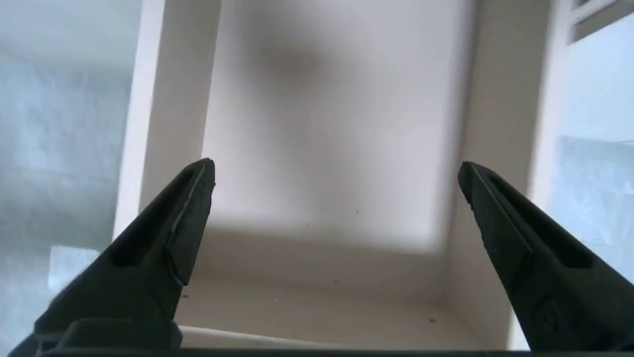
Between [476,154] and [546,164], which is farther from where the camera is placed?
[476,154]

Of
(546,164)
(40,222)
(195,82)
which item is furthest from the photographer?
(40,222)

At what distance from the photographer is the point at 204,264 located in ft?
1.35

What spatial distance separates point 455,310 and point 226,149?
33.8 cm

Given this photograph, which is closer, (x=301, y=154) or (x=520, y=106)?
(x=520, y=106)

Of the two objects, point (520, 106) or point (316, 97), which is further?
point (316, 97)

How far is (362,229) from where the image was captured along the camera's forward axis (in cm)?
42.3

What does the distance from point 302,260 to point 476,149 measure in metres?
0.25

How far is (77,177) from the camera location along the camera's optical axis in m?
0.78

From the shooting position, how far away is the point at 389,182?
41.7cm

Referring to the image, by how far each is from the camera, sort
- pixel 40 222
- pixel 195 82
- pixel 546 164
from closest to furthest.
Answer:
pixel 546 164
pixel 195 82
pixel 40 222

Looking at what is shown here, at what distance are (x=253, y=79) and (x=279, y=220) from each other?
18.1 centimetres

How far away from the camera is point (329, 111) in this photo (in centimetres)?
41.1

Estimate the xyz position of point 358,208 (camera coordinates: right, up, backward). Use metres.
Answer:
(0.057, -0.041, -0.421)

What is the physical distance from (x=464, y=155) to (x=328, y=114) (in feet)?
0.56

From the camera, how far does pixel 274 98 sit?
0.41m

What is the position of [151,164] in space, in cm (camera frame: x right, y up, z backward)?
(-14.4, 1.2, -28.7)

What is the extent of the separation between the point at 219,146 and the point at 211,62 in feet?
0.33

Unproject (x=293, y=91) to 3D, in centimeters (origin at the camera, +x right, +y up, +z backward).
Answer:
(-2.6, 10.7, -40.8)

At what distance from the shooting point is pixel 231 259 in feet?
1.36

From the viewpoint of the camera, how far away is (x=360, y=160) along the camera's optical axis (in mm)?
416

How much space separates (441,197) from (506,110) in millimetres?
140

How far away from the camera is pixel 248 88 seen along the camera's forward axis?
1.330ft
